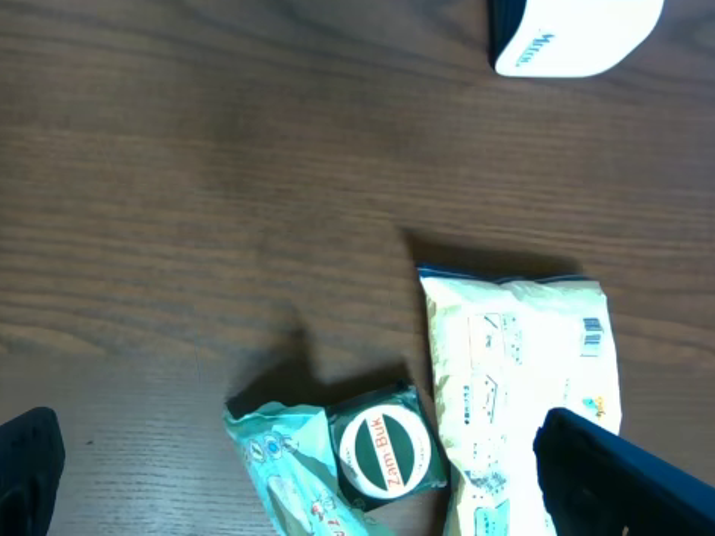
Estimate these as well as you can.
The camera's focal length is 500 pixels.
Input: how far ahead along the gripper direction is the packet located at (522, 345)
A rough figure will do.
Output: 16cm
Input: Should you shift left or right to be lined up with the packet located at (522, 345)?
Output: right
